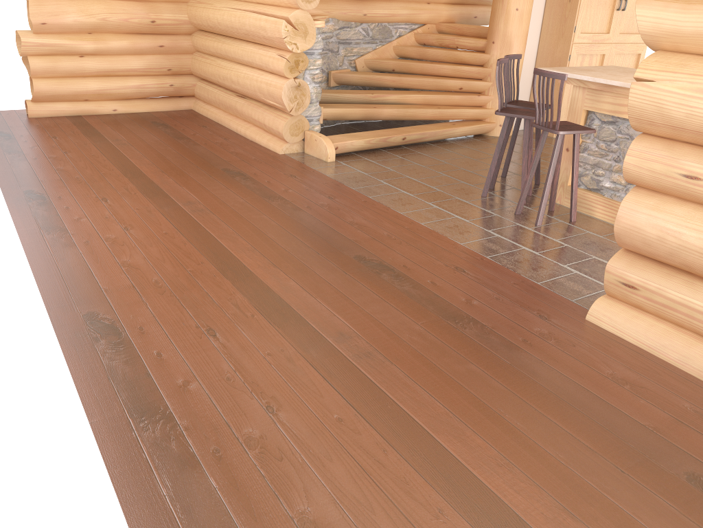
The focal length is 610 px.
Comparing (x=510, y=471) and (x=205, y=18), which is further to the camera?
(x=205, y=18)

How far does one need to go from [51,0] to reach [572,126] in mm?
6943

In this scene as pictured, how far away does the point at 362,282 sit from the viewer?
424cm

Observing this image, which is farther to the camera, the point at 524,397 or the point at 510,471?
the point at 524,397

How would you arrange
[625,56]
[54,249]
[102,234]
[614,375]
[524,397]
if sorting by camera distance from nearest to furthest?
[524,397], [614,375], [54,249], [102,234], [625,56]

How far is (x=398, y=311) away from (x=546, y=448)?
1378mm

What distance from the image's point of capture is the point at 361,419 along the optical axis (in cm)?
290

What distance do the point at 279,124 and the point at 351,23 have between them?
2.35 meters

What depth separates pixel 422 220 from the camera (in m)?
5.47

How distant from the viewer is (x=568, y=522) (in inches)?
94.0

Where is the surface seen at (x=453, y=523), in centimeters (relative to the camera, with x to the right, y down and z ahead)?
(39, 100, 236)

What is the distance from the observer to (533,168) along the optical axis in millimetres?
5546

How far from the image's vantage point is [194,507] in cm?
237

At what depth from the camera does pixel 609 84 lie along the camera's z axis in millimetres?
5243

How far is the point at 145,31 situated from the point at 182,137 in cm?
218

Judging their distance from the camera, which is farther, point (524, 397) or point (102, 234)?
point (102, 234)

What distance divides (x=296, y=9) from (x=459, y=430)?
17.7ft

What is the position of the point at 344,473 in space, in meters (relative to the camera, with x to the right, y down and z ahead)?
(-0.03, 0.88, 2.57)

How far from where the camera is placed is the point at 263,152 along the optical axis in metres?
7.37

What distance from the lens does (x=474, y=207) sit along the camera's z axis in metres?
5.88

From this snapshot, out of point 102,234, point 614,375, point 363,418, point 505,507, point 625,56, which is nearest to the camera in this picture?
point 505,507

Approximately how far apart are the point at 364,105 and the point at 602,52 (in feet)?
12.1

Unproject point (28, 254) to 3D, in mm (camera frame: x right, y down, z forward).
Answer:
(-2332, -67, 4396)
